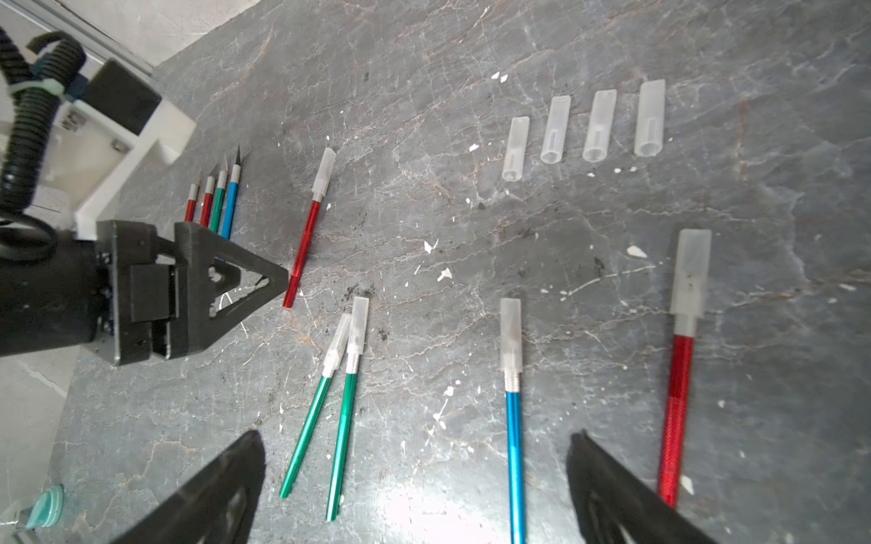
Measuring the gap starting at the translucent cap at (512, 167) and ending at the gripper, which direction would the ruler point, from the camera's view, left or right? left
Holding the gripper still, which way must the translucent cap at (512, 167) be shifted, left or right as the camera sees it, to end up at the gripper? left
